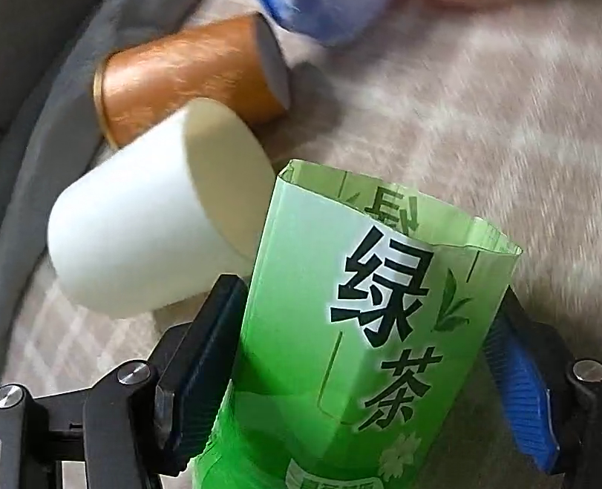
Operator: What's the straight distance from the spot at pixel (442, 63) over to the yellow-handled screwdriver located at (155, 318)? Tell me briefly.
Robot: I'd need a view that shows the yellow-handled screwdriver, and this one doesn't.
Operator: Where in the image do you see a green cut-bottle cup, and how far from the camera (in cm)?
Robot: (364, 369), 8.2 cm
